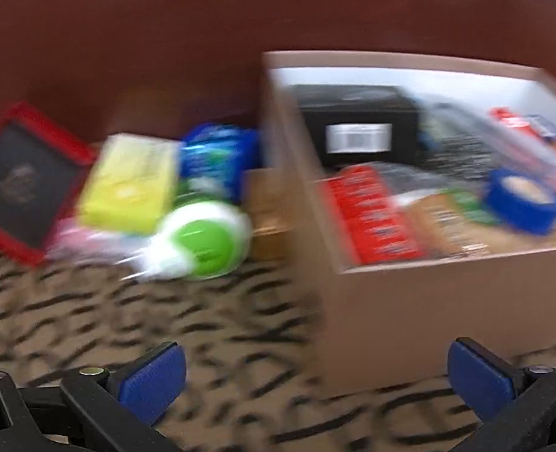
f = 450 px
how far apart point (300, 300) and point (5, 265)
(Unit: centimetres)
24.6 centimetres.
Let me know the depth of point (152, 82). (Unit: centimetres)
39.4 centimetres.
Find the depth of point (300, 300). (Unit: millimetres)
307 millimetres.
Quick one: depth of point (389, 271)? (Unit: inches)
7.4 inches.
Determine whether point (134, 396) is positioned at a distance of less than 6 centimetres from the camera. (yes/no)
No.
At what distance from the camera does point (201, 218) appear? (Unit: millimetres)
305 millimetres.
